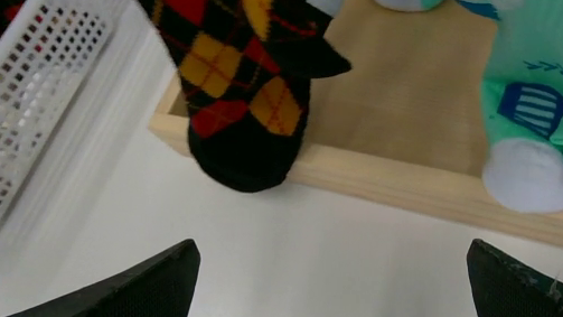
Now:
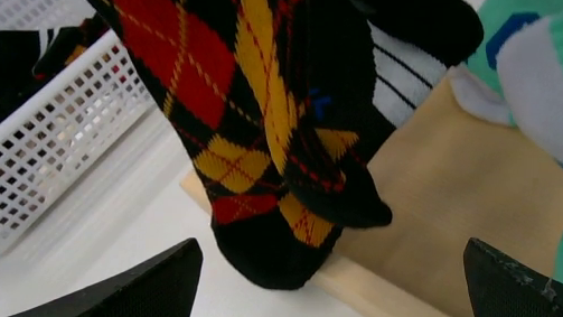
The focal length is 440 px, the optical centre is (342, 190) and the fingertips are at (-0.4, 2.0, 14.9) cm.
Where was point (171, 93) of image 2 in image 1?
out of view
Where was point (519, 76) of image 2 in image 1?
out of view
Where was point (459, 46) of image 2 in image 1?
out of view
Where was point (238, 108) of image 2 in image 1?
out of view
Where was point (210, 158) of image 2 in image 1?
[193, 61]
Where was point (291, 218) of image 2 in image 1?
[263, 118]
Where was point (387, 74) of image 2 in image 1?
out of view
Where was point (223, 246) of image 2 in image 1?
[206, 163]
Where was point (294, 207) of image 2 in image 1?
[263, 108]
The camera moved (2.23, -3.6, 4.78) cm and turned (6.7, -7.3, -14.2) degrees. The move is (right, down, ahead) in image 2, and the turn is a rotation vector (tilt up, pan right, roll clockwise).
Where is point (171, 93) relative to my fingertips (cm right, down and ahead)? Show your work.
Match in image 1: out of view, so can't triangulate
Depth by eye: about 13.5 cm
Right of the camera = (x - centre x) * depth / focal length = (171 - 342) * 13.5 / 440 = -5.2 cm
Down from the camera = (y - centre y) * depth / focal length = (93 - 190) * 13.5 / 440 = -3.0 cm
From the fingertips = (right, down, depth) - fingertips = (-5.2, -3.0, 13.5) - (-0.4, 2.0, 14.9) = (-4.8, -5.0, -1.4) cm
If I closed now, would that point be between the fingertips? no
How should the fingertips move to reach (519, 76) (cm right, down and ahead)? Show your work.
Match in image 1: out of view, so can't triangulate
Depth by eye: about 14.6 cm
Right of the camera = (x - centre x) * depth / focal length = (519 - 342) * 14.6 / 440 = 5.9 cm
Down from the camera = (y - centre y) * depth / focal length = (76 - 190) * 14.6 / 440 = -3.8 cm
From the fingertips = (right, down, depth) - fingertips = (5.9, -3.8, 14.6) - (-0.4, 2.0, 14.9) = (6.3, -5.8, -0.3) cm
If I closed now, would that point be between the fingertips? no
